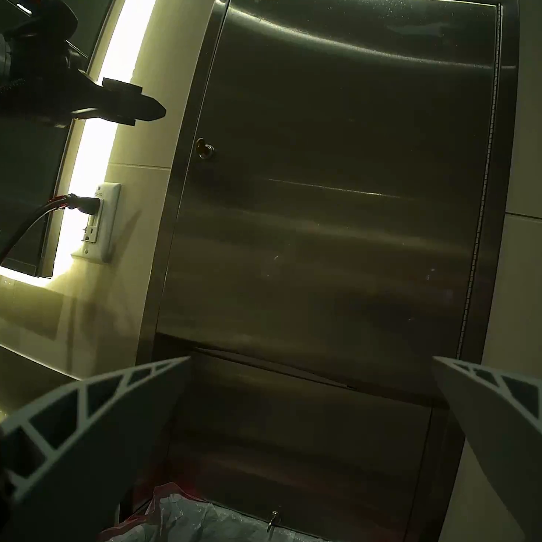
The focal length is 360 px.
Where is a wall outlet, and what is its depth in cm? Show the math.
Location: (100, 220)
Edges: (90, 260), (112, 182)
Span in the image = sqrt((112 - 90)**2 + (260 - 182)**2) = 81 px
True span ~ 12.0 cm
Depth = focal length * true span / span in the image = 360 * 12.0 / 81 = 53.3 cm
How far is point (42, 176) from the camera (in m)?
0.472
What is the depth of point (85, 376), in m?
0.503
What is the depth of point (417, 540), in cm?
41.5
